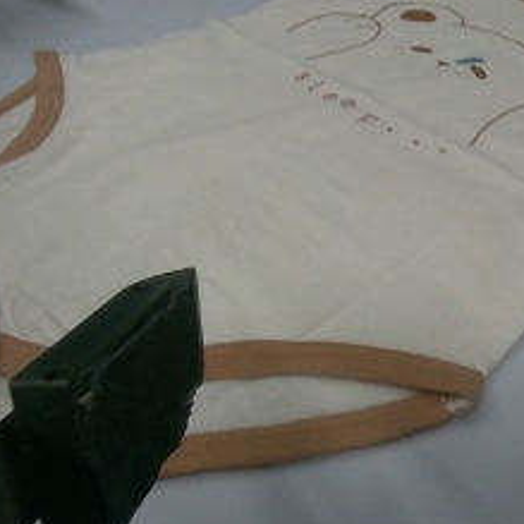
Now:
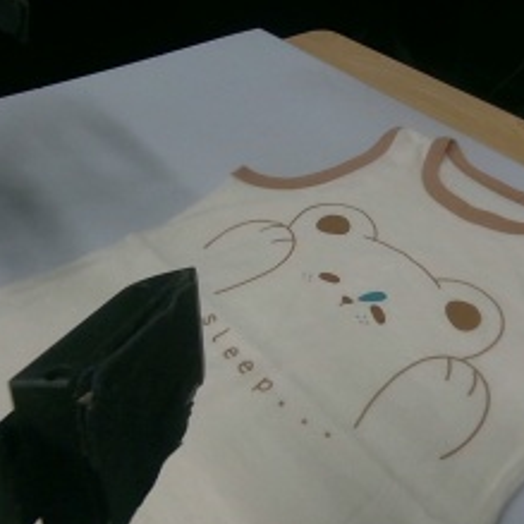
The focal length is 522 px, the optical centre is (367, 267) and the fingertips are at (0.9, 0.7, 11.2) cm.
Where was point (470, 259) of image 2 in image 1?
out of view
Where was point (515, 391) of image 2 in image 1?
out of view
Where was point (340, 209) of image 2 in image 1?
[423, 6]
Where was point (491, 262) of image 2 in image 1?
out of view
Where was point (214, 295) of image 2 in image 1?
[305, 60]
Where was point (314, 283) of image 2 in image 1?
[407, 53]
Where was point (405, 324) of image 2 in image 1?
[508, 79]
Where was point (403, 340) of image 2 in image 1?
[508, 89]
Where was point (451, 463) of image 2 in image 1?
out of view
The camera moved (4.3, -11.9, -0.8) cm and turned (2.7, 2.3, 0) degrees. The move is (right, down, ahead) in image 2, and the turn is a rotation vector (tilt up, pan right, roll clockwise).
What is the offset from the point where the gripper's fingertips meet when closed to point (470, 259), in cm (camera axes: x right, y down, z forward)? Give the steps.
Match in image 1: out of view, so can't triangulate
Depth: about 33.3 cm
Right of the camera = (x - centre x) * depth / focal length = (470 - 367) * 33.3 / 522 = 6.6 cm
Down from the camera = (y - centre y) * depth / focal length = (259 - 267) * 33.3 / 522 = -0.5 cm
From the fingertips = (right, down, depth) - fingertips = (6.6, -0.5, 33.3) - (0.9, 0.7, 11.2) = (5.7, -1.2, 22.1) cm
Is that point where the fingertips would close? no
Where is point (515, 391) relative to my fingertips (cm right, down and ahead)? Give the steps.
Match in image 1: out of view, so can't triangulate
Depth: about 26.2 cm
Right of the camera = (x - centre x) * depth / focal length = (515 - 367) * 26.2 / 522 = 7.4 cm
Down from the camera = (y - centre y) * depth / focal length = (391 - 267) * 26.2 / 522 = 6.2 cm
From the fingertips = (right, down, depth) - fingertips = (7.4, 6.2, 26.2) - (0.9, 0.7, 11.2) = (6.5, 5.5, 15.0) cm
Is that point where the fingertips would close? no
